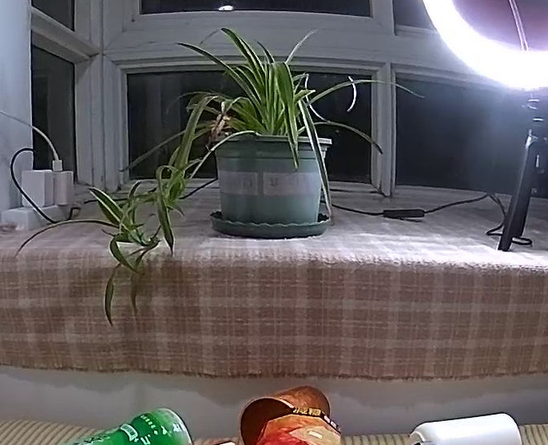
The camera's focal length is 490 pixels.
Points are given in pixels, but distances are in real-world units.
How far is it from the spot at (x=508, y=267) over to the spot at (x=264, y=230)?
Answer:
281 mm
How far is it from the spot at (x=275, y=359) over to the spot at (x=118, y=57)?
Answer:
945 mm
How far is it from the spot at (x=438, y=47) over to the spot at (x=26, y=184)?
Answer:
1055 mm
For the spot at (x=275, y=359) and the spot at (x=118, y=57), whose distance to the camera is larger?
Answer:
The spot at (x=118, y=57)
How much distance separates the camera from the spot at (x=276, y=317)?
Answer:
493 mm
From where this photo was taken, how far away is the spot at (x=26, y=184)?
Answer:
659 mm
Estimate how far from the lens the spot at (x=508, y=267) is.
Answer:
503 mm
